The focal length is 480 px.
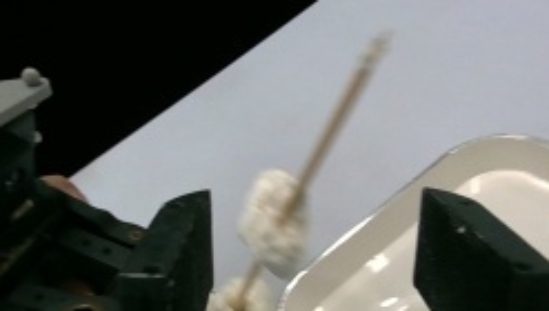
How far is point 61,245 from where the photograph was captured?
0.607 ft

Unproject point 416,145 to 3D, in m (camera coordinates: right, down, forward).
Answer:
(0.086, -0.006, 0.293)

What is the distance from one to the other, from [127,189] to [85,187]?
7.9cm

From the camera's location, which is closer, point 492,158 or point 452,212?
point 452,212

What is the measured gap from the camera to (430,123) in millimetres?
303

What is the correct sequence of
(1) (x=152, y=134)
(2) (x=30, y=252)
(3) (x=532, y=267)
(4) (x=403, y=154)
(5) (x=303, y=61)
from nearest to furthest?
(3) (x=532, y=267)
(2) (x=30, y=252)
(4) (x=403, y=154)
(5) (x=303, y=61)
(1) (x=152, y=134)

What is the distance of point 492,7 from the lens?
373 millimetres

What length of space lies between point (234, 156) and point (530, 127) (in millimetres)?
212

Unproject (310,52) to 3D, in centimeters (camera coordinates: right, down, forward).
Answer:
(3.4, -9.8, 47.3)

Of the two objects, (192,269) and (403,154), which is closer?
(192,269)

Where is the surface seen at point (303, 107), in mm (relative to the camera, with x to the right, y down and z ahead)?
(23, -38, 395)

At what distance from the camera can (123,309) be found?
0.068 m

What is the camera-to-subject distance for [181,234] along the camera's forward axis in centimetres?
8.3

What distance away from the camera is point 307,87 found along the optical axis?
418 mm

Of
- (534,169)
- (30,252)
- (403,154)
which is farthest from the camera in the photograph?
(403,154)

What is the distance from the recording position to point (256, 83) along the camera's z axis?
0.477 meters

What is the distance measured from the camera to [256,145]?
384 millimetres

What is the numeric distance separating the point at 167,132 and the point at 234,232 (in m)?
0.209

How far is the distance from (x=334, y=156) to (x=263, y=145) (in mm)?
75

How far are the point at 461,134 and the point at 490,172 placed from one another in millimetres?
42

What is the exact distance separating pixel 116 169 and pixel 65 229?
0.295 metres

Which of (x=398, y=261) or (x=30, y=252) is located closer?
(x=30, y=252)

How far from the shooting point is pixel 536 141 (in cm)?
22.4
